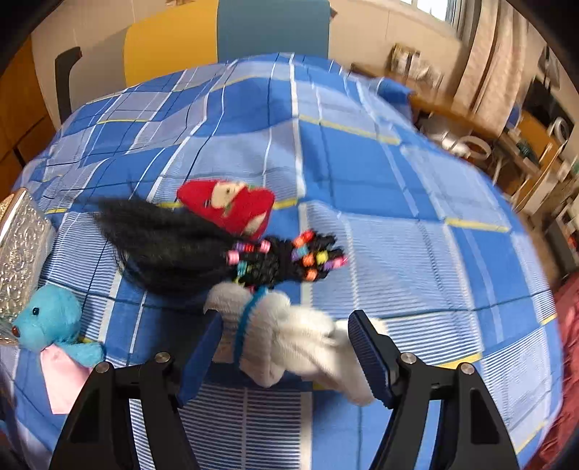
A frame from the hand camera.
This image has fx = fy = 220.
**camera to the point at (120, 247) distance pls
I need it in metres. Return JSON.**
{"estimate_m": 0.097}

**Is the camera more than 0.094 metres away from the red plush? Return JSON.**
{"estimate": true}

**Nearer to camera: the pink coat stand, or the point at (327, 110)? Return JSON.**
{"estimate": null}

